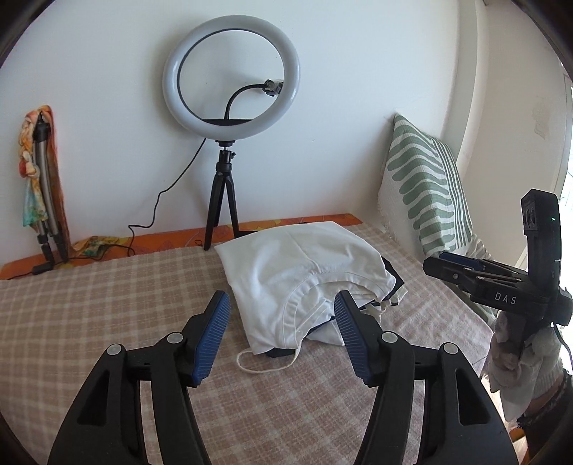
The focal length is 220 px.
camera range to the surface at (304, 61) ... 0.384 m
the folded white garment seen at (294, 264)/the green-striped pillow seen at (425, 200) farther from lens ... The green-striped pillow
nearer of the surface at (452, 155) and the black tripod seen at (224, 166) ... The black tripod seen at (224, 166)
